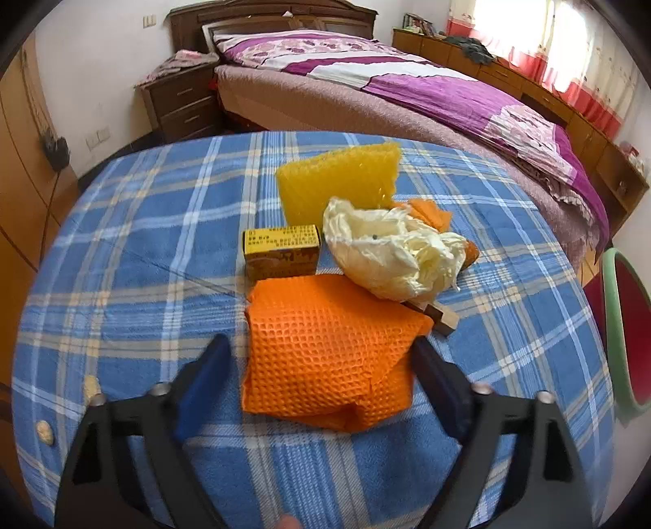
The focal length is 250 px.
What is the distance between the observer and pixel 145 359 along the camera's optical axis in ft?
0.364

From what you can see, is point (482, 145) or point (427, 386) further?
point (482, 145)

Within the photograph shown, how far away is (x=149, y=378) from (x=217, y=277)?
0.249 ft

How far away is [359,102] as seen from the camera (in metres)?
0.662

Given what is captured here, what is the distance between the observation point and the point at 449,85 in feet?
2.826

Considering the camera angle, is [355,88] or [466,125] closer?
[466,125]

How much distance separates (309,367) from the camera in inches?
3.40

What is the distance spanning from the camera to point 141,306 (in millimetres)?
129

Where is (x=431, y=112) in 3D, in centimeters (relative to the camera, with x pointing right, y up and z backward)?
(31.9, 46.2, -58.0)

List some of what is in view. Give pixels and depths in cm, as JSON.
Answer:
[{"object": "crumpled cream paper wad", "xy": [391, 252], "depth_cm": 9.3}, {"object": "small yellow box", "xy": [282, 250], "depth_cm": 12.8}, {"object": "purple quilt", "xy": [427, 94], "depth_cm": 59.3}, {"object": "wooden block", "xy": [442, 320], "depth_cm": 12.8}, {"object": "blue plaid table", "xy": [143, 228], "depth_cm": 16.5}, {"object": "orange waffle cloth", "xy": [330, 358], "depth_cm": 9.0}]

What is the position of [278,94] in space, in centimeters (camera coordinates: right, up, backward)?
(-18.5, 73.2, -85.1)

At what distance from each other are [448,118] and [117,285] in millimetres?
798

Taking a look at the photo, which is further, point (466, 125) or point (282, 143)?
point (466, 125)

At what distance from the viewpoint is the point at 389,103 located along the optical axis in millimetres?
637

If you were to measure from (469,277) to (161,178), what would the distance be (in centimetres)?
28.9

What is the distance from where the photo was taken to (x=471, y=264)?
164 mm

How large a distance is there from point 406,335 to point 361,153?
0.337 ft

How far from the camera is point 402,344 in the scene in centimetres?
10.0
